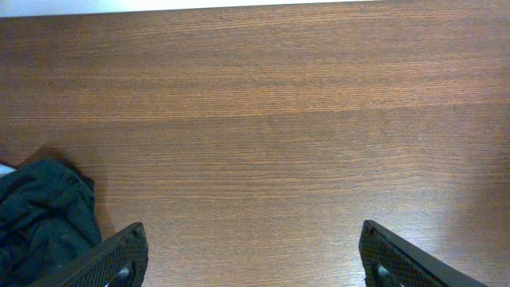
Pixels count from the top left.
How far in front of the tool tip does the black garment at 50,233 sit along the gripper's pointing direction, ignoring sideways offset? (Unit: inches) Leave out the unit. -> 5.7
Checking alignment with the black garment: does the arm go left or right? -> left
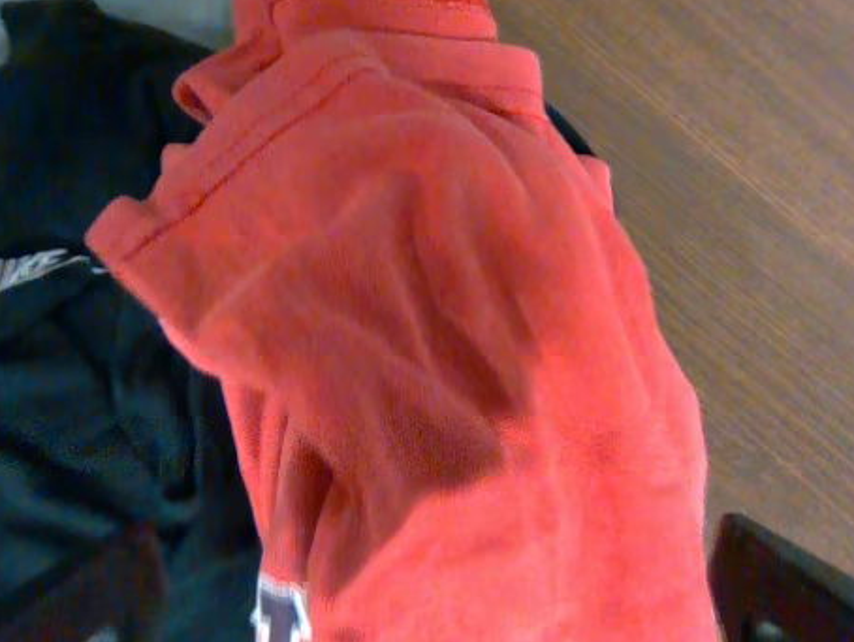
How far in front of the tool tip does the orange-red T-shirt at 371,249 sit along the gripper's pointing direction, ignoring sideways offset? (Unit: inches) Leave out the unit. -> 2.2
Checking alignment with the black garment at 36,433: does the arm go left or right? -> left
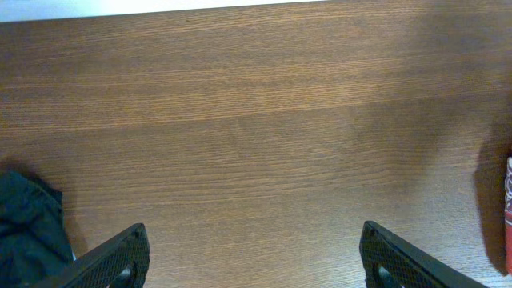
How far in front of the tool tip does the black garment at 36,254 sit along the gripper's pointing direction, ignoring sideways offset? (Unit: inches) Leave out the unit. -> 5.1
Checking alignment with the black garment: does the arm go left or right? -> left
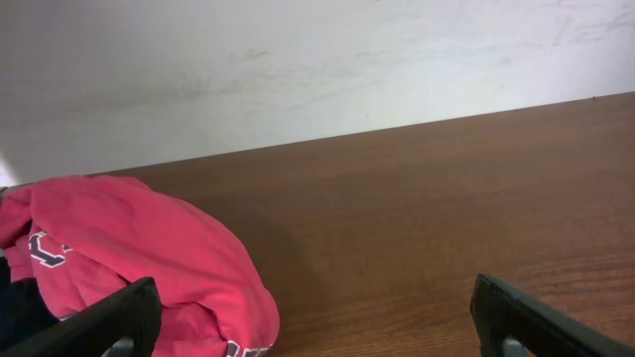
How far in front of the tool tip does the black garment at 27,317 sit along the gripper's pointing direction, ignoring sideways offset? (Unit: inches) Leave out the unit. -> 4.0
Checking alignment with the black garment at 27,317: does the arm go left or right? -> left
